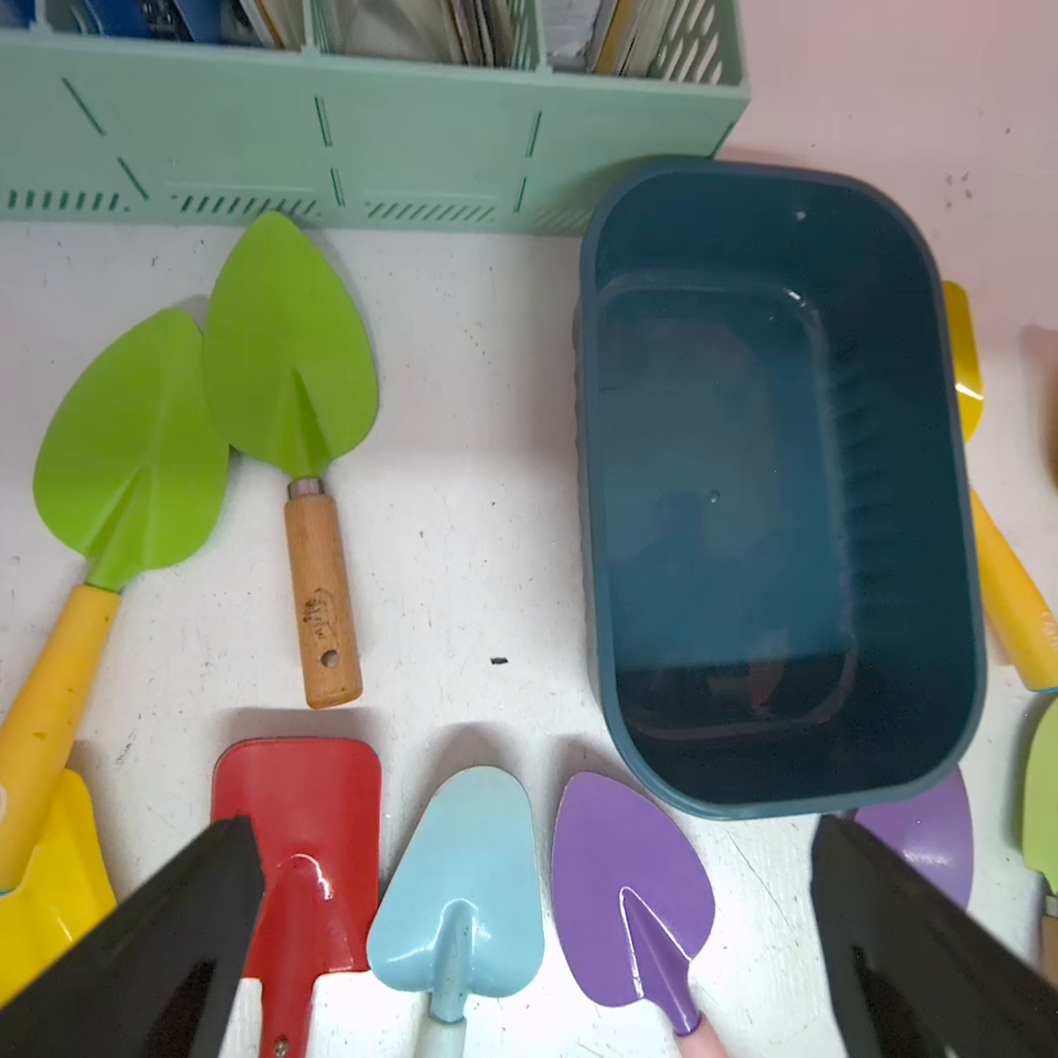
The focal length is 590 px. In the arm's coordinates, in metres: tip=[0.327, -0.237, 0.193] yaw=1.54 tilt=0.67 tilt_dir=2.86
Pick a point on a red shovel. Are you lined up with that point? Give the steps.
Red shovel: pixel (305, 825)
Spot straight below the gripper: (454, 711)
Offset right in the image ≈ -0.061 m
Offset up in the image ≈ -0.040 m
Image right, in the arm's axes = (cos(yaw), sin(yaw)) = (cos(1.54), sin(1.54)) = (0.031, 1.000)
Image up, in the arm's axes = (-sin(yaw), cos(yaw)) = (-1.000, 0.031)
Move = offset right × image right + offset up × image up = -0.061 × (0.031, 1.000) + (-0.040) × (-1.000, 0.031) = (0.038, -0.062) m
Target = tip + move = (0.327, -0.237) + (0.038, -0.062) = (0.365, -0.299) m
Distance to move = √(0.038² + (-0.062)²) = 0.073 m
Lined up (within 0.02 m)? 0.073 ≥ 0.02, so no
